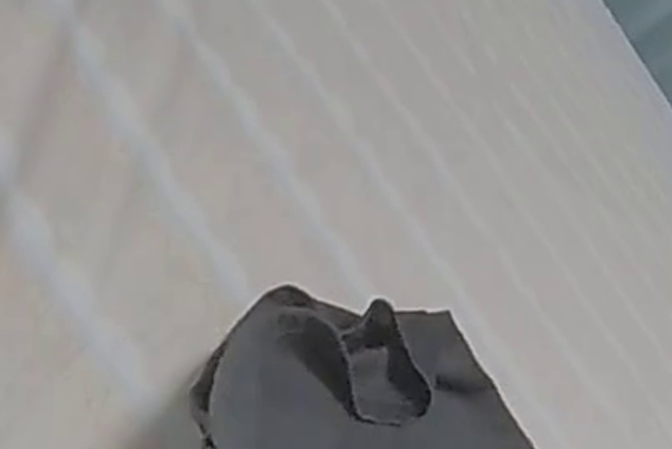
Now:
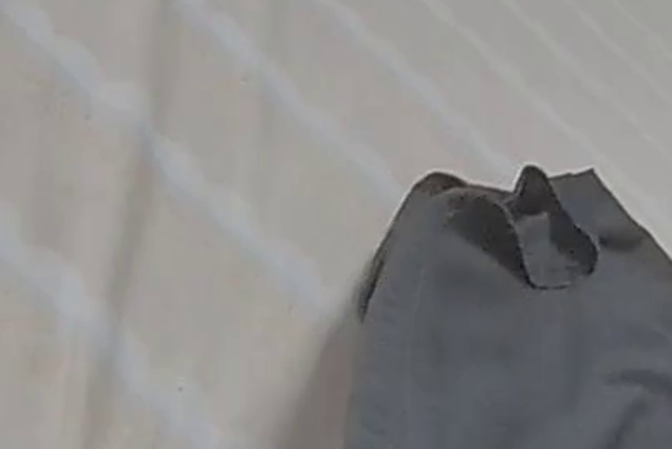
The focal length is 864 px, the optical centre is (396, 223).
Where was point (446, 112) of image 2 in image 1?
[318, 222]
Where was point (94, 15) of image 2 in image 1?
out of view
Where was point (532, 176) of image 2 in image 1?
[381, 309]
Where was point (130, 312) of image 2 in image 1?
out of view
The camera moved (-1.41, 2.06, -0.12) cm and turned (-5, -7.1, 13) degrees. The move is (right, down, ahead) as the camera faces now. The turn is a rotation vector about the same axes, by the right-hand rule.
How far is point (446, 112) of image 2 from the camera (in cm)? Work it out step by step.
Same point in image 1: (318, 222)
Lens distortion: small
Without the rotation = (318, 222) rotated by (5, 7.1, -13) degrees = (418, 153)
Disparity in y = 153 − 112 = 41 px
Pixels from centre = 153 − 223 = -70 px
Depth = (focal length × move down − pixels from centre × move ahead) / disparity = (864 × 2.06 − (-70) × (-0.12)) / 41 = (1779.84 − 8.4) / 41 = 1771.44 / 41 = 43.2 cm
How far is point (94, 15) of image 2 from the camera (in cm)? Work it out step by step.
Same point in image 1: out of view, so can't triangulate
Estimated depth ≈ 32.4 cm
